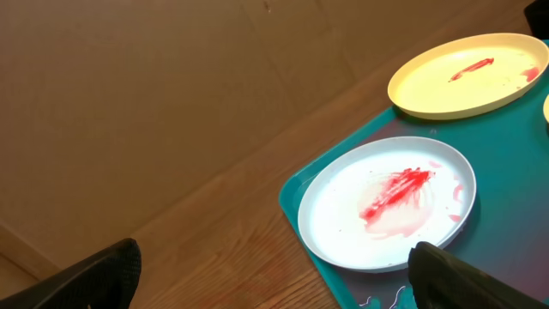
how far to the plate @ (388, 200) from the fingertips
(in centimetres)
24.4
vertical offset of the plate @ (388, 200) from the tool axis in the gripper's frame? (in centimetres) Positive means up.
-10.6
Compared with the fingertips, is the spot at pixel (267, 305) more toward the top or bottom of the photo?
bottom
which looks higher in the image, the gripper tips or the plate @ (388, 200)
the plate @ (388, 200)
